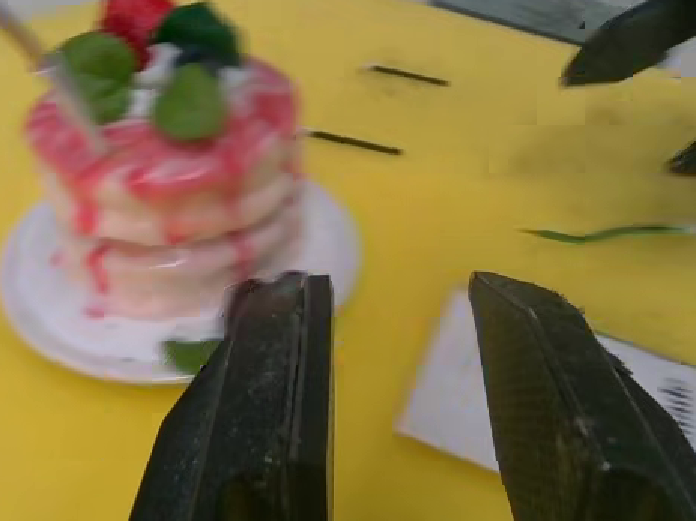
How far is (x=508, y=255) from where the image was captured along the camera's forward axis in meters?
0.234

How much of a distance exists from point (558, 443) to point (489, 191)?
8.43 inches

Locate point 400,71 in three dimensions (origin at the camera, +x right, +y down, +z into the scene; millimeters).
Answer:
(32, -116, 359)

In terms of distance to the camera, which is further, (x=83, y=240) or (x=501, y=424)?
(x=83, y=240)

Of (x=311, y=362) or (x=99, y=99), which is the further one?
(x=99, y=99)

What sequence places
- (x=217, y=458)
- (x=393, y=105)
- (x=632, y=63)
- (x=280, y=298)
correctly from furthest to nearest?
(x=393, y=105)
(x=632, y=63)
(x=280, y=298)
(x=217, y=458)

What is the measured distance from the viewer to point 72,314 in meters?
0.167

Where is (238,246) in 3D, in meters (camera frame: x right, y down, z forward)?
(-0.032, -0.004, 0.169)

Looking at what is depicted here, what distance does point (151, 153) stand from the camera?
148 millimetres

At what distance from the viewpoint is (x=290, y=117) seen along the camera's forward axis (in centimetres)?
17.6

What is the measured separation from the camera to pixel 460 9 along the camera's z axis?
0.484m

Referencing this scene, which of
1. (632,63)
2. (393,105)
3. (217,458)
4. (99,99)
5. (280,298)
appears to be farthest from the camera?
(393,105)

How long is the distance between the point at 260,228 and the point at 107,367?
57mm

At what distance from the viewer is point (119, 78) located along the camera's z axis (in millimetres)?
153

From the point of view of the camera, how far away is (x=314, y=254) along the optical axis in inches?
7.78

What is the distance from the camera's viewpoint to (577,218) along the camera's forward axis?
0.258m

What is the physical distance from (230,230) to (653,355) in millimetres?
137

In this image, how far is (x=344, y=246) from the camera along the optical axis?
8.27 inches

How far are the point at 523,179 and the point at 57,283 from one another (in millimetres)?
204

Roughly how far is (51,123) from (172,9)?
47 mm

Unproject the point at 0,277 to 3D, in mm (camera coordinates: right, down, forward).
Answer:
(-111, 5, 186)

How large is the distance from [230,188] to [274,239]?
25mm

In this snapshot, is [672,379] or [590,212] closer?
[672,379]
